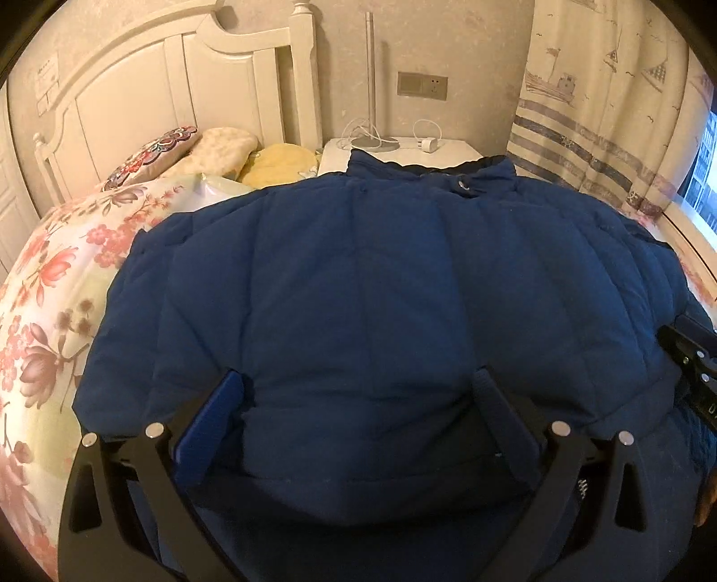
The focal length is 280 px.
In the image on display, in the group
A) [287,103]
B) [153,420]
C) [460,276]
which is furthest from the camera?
[287,103]

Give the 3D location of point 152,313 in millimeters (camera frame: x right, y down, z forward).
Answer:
(-98, 10, 103)

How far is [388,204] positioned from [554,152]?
747 mm

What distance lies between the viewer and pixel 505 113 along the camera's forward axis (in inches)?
29.27

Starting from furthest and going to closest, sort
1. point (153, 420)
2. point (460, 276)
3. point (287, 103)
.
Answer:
point (287, 103), point (460, 276), point (153, 420)

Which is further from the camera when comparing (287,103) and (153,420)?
(287,103)

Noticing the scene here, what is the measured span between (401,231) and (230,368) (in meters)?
0.096

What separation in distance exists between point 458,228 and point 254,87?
2.916ft

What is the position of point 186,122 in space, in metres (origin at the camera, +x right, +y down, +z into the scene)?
(-0.605, -0.600, 0.685)

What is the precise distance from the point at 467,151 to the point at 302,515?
941mm

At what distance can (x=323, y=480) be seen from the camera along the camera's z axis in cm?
7.5

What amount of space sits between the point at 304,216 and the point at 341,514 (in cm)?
12.5

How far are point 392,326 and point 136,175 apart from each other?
2.375 ft

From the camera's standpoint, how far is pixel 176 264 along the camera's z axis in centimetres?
11.8

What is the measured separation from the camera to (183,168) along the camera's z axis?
1.773ft

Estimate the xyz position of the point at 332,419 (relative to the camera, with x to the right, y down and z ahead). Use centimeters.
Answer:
(-0.9, 4.3, 8.7)

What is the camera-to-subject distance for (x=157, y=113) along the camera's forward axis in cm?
62.3

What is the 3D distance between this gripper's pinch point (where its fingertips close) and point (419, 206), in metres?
0.087

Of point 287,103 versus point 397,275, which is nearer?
point 397,275

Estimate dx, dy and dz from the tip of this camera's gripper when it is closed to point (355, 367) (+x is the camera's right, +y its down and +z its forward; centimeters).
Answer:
(-0.1, -0.8, -3.6)

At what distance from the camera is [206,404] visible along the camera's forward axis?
7.2 cm

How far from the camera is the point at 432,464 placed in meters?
0.080

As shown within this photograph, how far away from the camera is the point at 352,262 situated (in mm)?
116

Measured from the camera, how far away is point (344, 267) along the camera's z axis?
0.114 m

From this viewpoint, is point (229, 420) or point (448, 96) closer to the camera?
point (229, 420)

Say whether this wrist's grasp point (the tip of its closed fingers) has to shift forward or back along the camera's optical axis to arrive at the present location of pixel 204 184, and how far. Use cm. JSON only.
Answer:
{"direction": "forward", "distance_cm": 13.7}

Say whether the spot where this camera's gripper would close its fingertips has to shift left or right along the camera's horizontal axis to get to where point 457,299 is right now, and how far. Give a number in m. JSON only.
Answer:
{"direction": "right", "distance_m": 0.044}
